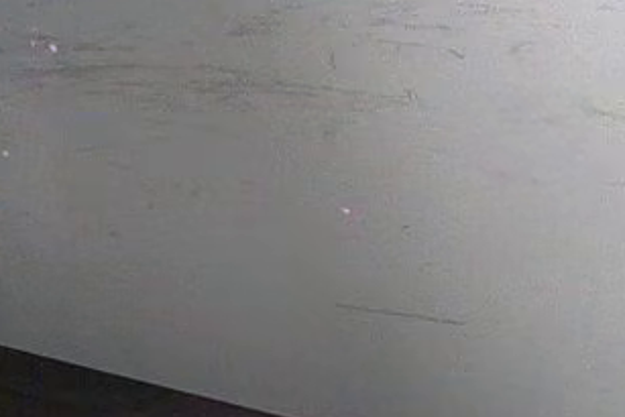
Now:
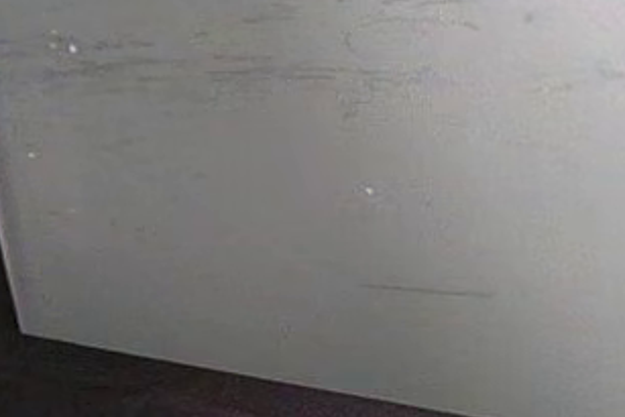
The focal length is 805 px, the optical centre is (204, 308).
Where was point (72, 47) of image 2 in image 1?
[52, 47]
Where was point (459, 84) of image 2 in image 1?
[442, 110]
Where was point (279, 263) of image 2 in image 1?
[252, 279]
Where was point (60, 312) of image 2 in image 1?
[26, 314]
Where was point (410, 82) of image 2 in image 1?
[393, 105]
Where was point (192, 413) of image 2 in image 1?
out of view
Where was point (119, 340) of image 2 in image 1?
[85, 347]
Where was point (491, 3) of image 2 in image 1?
[479, 31]
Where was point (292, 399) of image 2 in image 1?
out of view
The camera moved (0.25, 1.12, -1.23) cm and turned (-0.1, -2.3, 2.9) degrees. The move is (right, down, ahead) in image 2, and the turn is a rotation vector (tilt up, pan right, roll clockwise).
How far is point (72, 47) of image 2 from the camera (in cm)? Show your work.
Same point in image 1: (52, 47)
Lens distortion: small
Corrected for the turn = (52, 47) rotated by (0.1, 2.3, -2.9) degrees = (72, 54)
Parallax in y = 54 − 47 = 7 px, too small to triangulate
Depth by eye ≈ 82.0 cm
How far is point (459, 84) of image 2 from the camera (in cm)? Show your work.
Same point in image 1: (442, 110)
Lens distortion: small
Corrected for the turn = (442, 110) rotated by (0.1, 2.3, -2.9) degrees = (467, 93)
Parallax in y = 93 − 84 = 9 px, too small to triangulate
Depth by eye ≈ 63.1 cm
